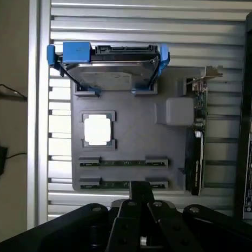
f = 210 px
| the square processor at <99, 129> depth from viewpoint | 13.6 inches. |
| estimated 3D distance, the silver hard drive at <110, 68> to the grey holder block at <134, 139> | 6.4 inches. |
| the grey holder block at <134, 139> depth value | 14.1 inches. |
